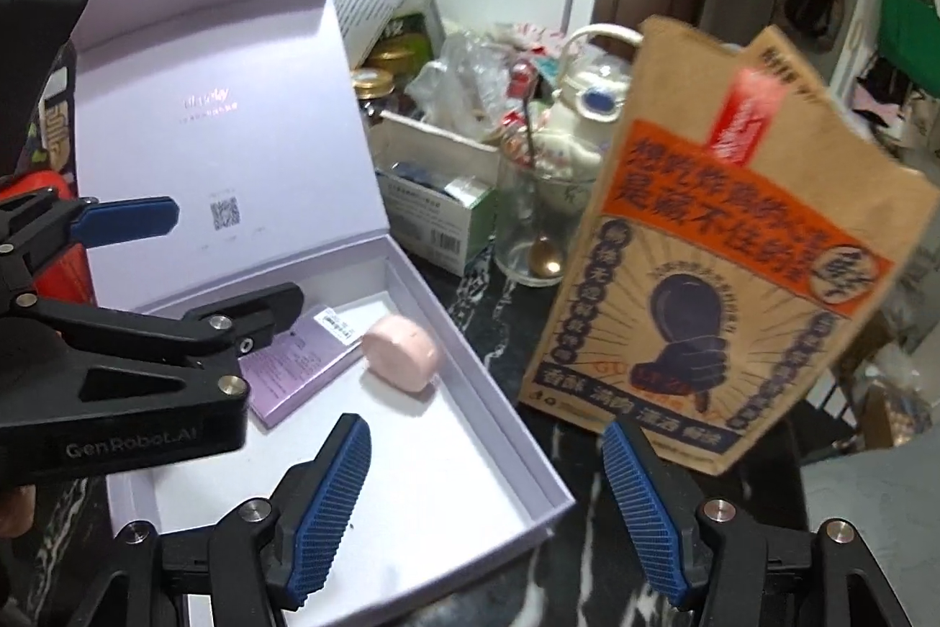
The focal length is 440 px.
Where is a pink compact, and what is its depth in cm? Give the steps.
Pixel: (398, 349)
Opposite edges: (371, 328), (432, 377)
Size in pixels = √((432 − 371)² + (377 − 328)²) = 78 px
Real size ≈ 4.7 cm
Distance = focal length × real size / size in pixels = 440 × 4.7 / 78 = 26.5 cm
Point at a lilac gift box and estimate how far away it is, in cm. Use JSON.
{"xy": [214, 92], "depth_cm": 24.5}
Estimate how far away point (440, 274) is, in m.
0.370
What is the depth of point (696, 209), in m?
0.165
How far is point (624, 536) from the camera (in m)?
0.230
